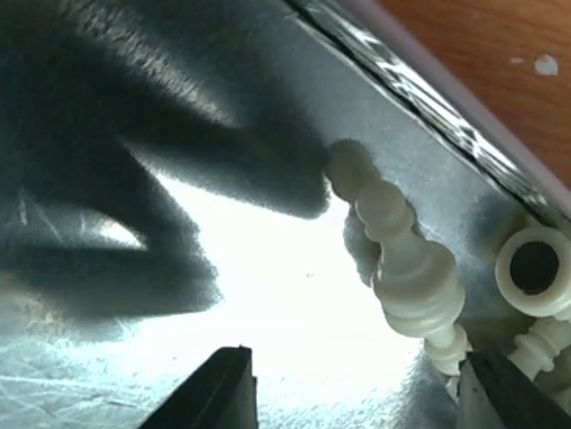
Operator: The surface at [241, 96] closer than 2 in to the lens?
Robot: No
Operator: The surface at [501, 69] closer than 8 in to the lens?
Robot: Yes
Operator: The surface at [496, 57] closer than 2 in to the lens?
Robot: No
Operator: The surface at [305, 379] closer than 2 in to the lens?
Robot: No
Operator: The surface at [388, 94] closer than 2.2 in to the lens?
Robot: No
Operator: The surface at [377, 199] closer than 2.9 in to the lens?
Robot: No
